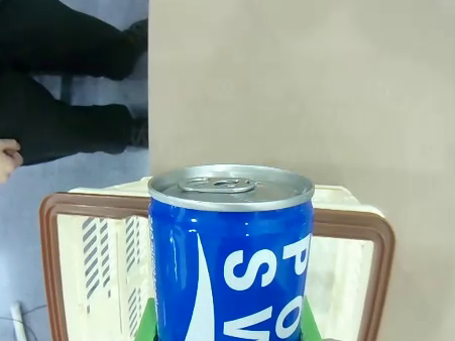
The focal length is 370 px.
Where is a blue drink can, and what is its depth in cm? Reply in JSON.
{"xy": [232, 225], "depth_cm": 9.2}
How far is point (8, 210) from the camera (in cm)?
156.8
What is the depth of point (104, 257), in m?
0.35
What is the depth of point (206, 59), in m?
0.41
